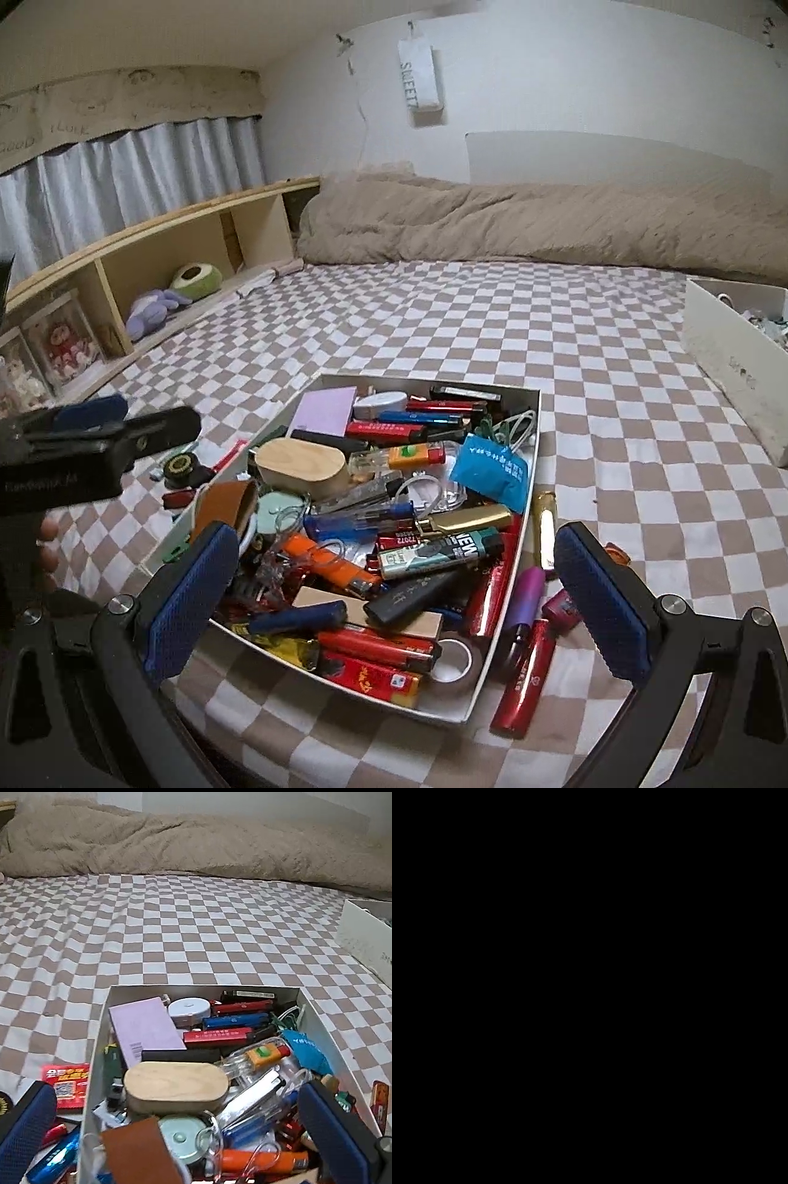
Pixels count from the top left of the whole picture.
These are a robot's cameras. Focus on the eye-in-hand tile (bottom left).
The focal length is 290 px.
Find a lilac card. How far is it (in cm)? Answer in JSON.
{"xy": [145, 1029], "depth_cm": 31.5}
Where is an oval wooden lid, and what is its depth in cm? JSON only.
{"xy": [175, 1085], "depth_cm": 24.2}
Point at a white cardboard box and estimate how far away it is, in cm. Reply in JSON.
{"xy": [102, 1036], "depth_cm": 31.2}
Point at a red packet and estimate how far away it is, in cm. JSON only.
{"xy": [67, 1085], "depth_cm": 28.8}
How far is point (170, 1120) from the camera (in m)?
0.234
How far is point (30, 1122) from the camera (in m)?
0.085
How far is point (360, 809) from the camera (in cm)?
103.4
